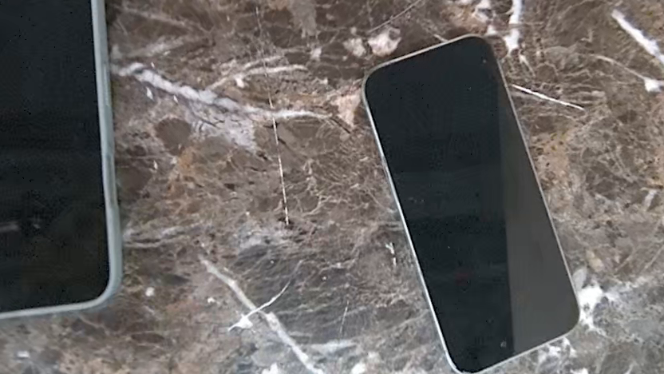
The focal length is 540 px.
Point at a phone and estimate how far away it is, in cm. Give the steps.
Location: (476, 220)
Edge pixels: (404, 226), (537, 182)
Apparent size = √((537 − 404)² + (226 − 182)²) = 140 px
Real size ≈ 6.9 cm
Distance = focal length × real size ÷ apparent size = 540 × 6.9 ÷ 140 = 26.6 cm
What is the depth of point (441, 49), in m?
0.267
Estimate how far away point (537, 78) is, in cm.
27.9
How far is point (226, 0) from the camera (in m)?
0.265
